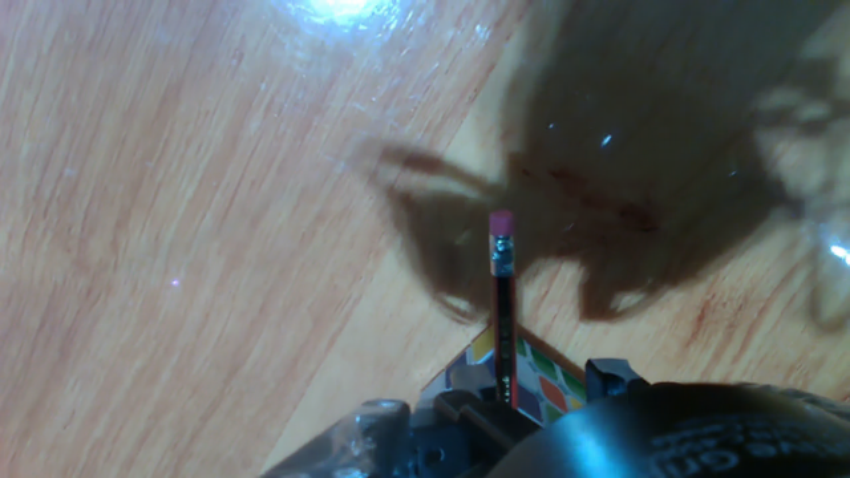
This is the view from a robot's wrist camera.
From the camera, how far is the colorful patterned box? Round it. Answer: around 25 cm
